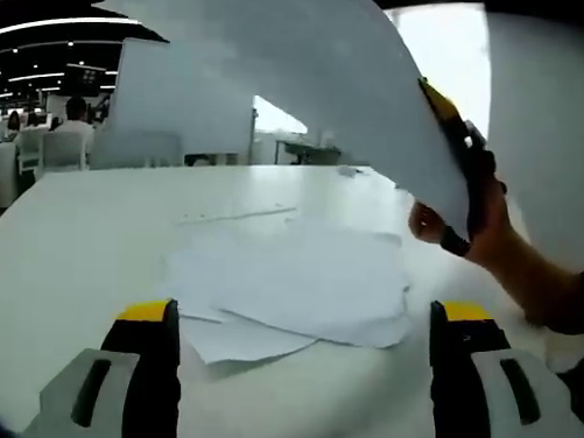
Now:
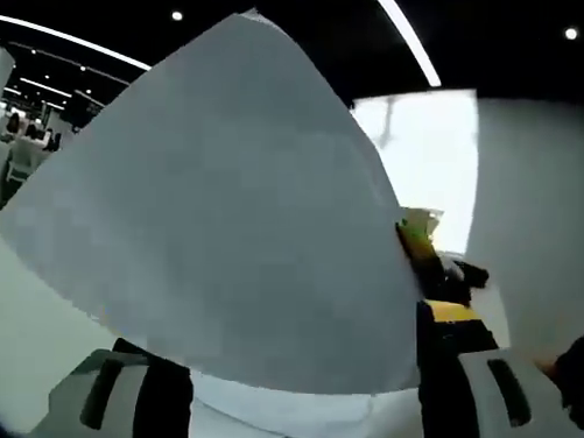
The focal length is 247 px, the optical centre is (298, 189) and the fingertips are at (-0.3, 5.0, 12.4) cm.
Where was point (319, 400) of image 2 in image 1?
[353, 299]
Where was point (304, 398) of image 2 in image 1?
[338, 299]
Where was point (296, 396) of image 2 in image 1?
[329, 297]
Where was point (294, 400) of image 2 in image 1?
[327, 301]
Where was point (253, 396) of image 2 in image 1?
[285, 302]
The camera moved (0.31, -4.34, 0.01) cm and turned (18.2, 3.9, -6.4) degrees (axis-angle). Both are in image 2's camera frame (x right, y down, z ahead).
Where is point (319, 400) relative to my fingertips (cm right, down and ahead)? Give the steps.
Match in image 1: (353, 299)
Lens distortion: too large to triangulate
Depth ≈ 21.9 cm
Right of the camera ≈ 2.6 cm
Down from the camera ≈ 25.9 cm
Offset = (right, down, depth) - fingertips = (2.6, 25.9, 21.9) - (-0.3, 5.0, 12.4) = (2.9, 20.9, 9.5) cm
If I closed now, would that point be between the fingertips? no
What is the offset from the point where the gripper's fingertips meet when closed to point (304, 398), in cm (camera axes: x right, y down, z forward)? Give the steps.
Match in image 1: (338, 299)
Lens distortion: too large to triangulate
Depth ≈ 21.8 cm
Right of the camera ≈ 0.7 cm
Down from the camera ≈ 25.5 cm
Offset = (right, down, depth) - fingertips = (0.7, 25.5, 21.8) - (-0.3, 5.0, 12.4) = (1.0, 20.5, 9.4) cm
If I closed now, would that point be between the fingertips? no
